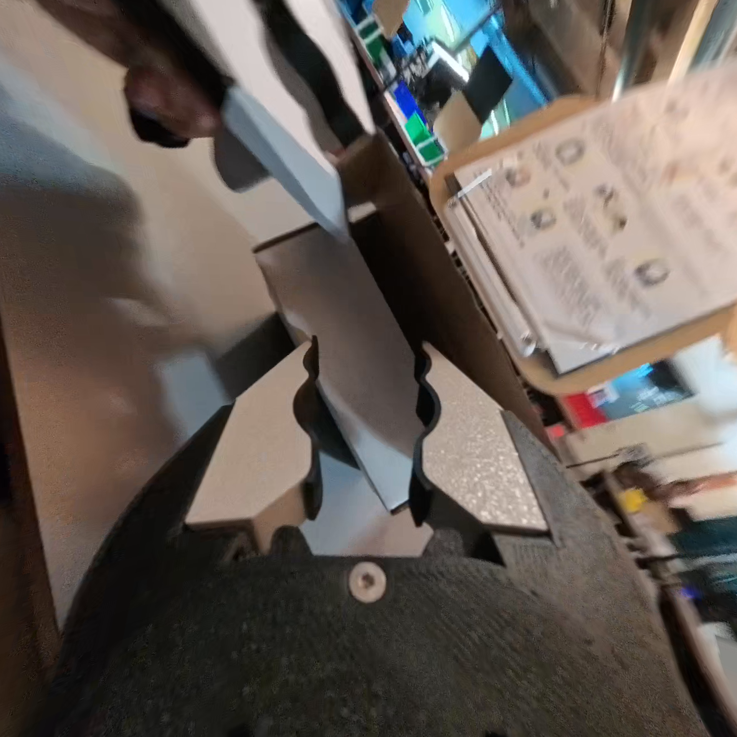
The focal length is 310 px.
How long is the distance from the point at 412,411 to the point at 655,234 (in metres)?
0.402

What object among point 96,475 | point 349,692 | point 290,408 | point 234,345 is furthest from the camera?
point 234,345

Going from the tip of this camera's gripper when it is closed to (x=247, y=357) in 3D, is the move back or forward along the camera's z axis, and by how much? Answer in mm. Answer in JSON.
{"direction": "forward", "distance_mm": 61}

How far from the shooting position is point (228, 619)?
0.150 feet

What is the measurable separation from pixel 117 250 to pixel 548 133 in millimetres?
478

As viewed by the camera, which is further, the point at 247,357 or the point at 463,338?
the point at 247,357

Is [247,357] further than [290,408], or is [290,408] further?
[247,357]

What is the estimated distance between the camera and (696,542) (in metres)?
4.428

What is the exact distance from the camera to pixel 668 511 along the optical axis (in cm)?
322.1

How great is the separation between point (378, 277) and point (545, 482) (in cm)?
12.6

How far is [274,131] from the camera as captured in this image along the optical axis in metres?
0.117

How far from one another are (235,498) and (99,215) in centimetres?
20.1

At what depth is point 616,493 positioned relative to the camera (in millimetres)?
3419

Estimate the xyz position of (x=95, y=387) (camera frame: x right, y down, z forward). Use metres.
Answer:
(-0.124, 0.009, 0.140)

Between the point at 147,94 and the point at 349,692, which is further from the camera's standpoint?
the point at 147,94

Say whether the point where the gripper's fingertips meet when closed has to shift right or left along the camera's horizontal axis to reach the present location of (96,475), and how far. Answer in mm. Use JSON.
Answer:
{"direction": "left", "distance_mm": 113}

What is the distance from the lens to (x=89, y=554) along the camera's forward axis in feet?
0.382

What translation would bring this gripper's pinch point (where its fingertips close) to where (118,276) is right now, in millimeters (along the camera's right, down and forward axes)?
(-137, -36, 17)

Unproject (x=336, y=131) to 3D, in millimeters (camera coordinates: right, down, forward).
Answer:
(-16, -121, 157)

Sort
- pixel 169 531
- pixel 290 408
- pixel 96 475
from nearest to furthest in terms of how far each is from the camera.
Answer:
1. pixel 169 531
2. pixel 290 408
3. pixel 96 475

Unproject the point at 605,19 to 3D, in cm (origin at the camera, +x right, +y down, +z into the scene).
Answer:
(295.5, -436.4, 386.1)

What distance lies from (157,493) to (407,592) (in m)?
0.056

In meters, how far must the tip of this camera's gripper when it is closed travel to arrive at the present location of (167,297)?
0.130

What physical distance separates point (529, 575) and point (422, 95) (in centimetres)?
312.2

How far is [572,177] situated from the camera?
1.221ft

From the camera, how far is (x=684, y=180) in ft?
1.193

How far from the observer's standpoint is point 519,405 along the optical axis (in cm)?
12.2
